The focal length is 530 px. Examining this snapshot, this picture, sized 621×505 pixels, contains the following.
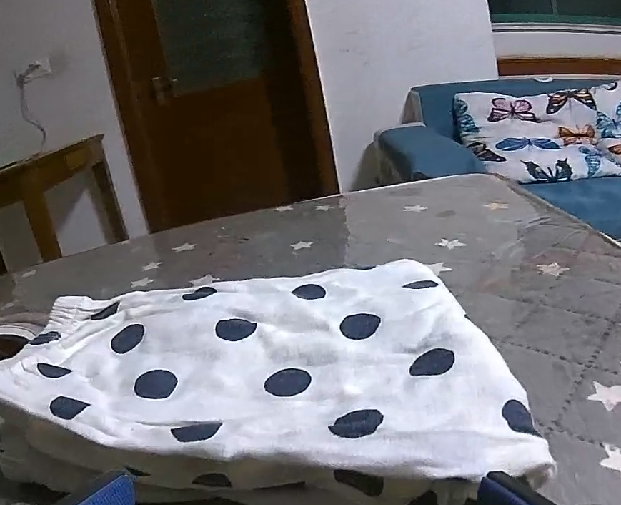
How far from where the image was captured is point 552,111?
6.516ft

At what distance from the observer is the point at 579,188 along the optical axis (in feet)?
5.527

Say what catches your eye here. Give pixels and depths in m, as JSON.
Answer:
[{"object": "door", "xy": [206, 38], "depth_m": 2.375}]

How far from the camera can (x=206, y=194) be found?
102.06 inches

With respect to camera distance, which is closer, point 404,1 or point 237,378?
point 237,378

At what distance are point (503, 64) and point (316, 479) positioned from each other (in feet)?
8.925

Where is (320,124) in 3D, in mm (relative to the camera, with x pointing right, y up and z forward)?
(43, 557, 2253)

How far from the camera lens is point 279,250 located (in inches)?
18.32

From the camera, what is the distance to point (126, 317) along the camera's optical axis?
280 mm

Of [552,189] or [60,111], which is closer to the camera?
[552,189]

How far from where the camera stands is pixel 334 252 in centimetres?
43.8

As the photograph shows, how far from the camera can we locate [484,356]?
19.5 cm

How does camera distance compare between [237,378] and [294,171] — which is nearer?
[237,378]

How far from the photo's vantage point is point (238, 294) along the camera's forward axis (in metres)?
0.280

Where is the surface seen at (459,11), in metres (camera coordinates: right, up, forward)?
(0.645, 1.084, 2.104)

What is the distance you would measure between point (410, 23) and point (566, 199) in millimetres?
1053

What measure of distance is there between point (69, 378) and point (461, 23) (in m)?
2.317

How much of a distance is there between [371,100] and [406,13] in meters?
0.425
